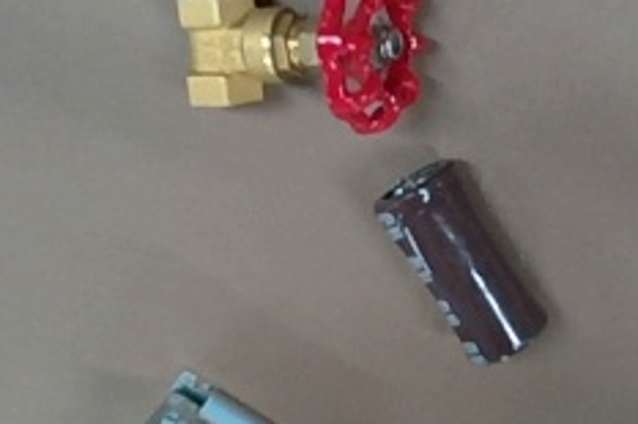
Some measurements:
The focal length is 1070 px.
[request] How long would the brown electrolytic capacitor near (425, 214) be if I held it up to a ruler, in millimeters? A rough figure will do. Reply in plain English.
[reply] The actual length of the brown electrolytic capacitor near (425, 214) is close to 65 millimetres.
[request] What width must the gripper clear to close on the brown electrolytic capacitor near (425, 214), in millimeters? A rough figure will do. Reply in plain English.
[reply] Measured across, the brown electrolytic capacitor near (425, 214) comes to 26 millimetres.
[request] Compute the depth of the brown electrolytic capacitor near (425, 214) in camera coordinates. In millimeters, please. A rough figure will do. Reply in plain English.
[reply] The distance from the camera to the brown electrolytic capacitor near (425, 214) comes out to 327 millimetres.
